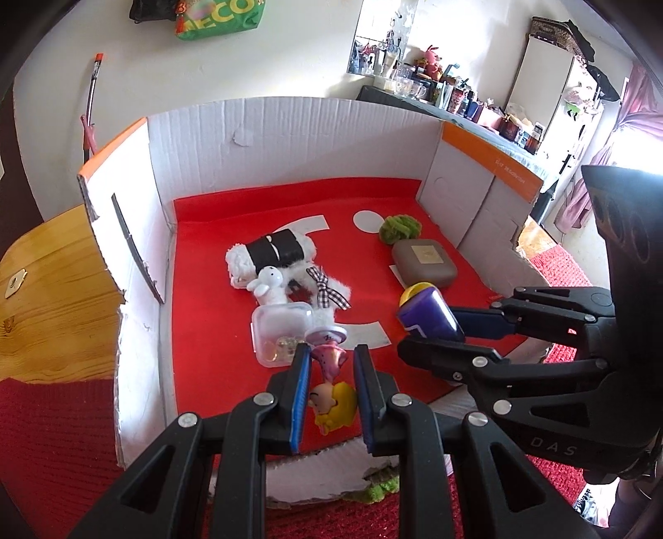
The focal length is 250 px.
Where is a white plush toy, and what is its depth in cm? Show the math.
Pixel: (268, 289)
Endpoints: (257, 300), (283, 278)
Size in pixels = sqrt((283 - 257)^2 + (300 - 278)^2) = 34 px
Physical size: about 2.1 cm
Distance = focal length * physical size / size in pixels = 250 * 2.1 / 34 = 15.4 cm
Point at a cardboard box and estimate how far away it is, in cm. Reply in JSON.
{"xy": [480, 195], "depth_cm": 19.7}
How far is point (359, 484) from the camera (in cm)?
7.4
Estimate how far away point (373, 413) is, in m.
0.074
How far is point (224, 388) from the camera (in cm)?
12.3
